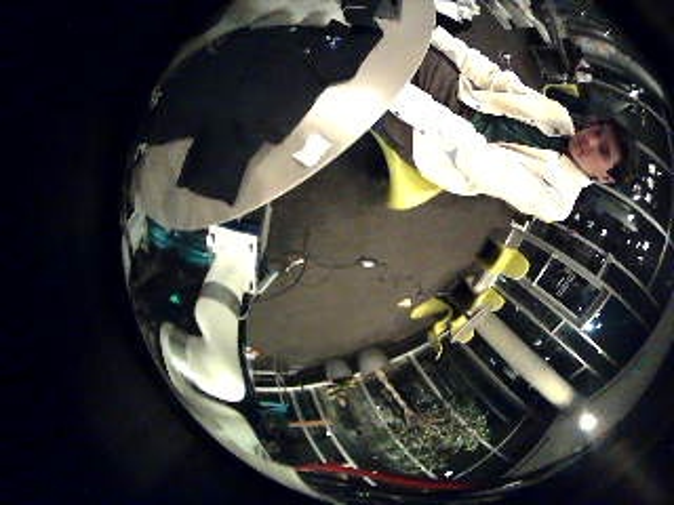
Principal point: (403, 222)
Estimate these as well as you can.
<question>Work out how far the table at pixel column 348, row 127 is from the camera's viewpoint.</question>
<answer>24 centimetres</answer>
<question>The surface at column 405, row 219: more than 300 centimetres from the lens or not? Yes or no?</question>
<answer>no</answer>
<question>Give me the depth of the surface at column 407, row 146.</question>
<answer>47 centimetres</answer>
